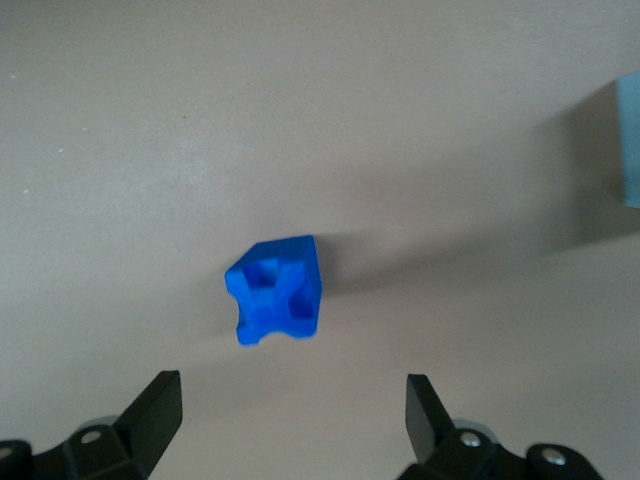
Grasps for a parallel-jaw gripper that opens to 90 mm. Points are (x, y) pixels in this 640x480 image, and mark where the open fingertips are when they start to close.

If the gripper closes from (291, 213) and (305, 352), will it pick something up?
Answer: Yes

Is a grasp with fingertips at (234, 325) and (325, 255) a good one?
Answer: Yes

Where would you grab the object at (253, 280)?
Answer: [[222, 295], [332, 280]]

